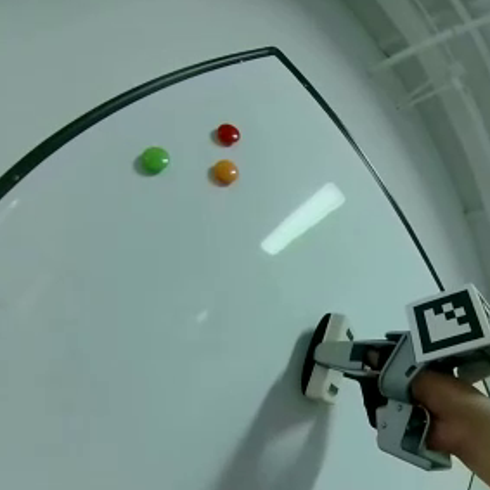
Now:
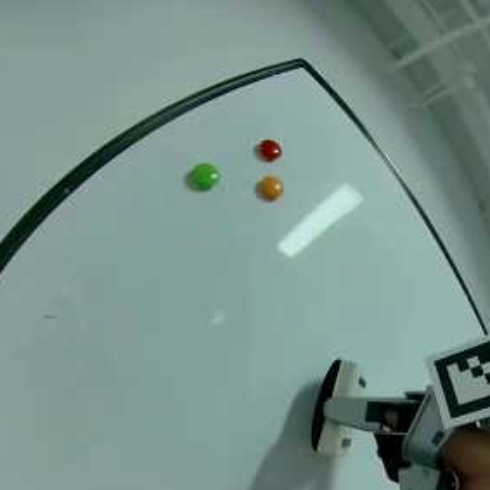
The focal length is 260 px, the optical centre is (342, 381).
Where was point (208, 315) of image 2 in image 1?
[149, 304]
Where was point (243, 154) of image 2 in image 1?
[202, 140]
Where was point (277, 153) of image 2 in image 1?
[236, 138]
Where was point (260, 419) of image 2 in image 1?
[204, 416]
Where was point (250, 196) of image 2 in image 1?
[205, 181]
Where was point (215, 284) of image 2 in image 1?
[158, 271]
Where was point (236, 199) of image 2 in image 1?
[187, 184]
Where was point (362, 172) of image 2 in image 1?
[331, 161]
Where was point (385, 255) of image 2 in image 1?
[352, 246]
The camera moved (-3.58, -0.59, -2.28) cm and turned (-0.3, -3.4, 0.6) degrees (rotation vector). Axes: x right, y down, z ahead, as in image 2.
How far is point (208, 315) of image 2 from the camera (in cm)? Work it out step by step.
Same point in image 1: (149, 304)
Lens distortion: too large to triangulate
Depth by eye ≈ 24.1 cm
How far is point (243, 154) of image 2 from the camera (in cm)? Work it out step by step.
Same point in image 1: (202, 140)
Lens distortion: too large to triangulate
Depth by eye ≈ 24.5 cm
